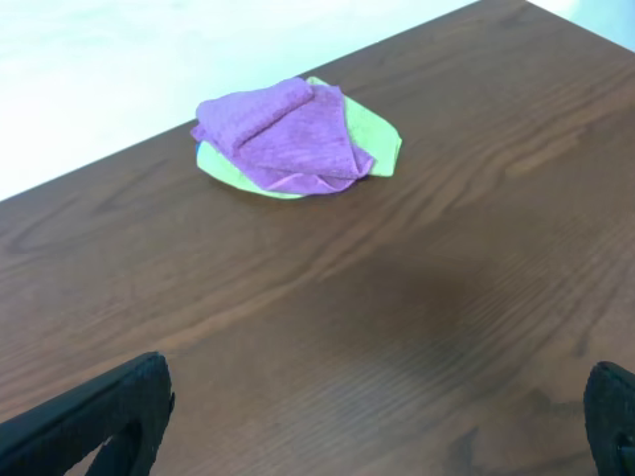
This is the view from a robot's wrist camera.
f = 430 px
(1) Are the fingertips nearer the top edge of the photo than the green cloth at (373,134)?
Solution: No.
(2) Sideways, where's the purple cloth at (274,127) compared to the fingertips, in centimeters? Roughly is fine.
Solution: 11 cm left or so.
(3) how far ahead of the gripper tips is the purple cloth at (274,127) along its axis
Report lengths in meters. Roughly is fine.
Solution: 0.39 m ahead.
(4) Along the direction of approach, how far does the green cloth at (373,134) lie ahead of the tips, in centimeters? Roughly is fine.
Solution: Roughly 42 cm.
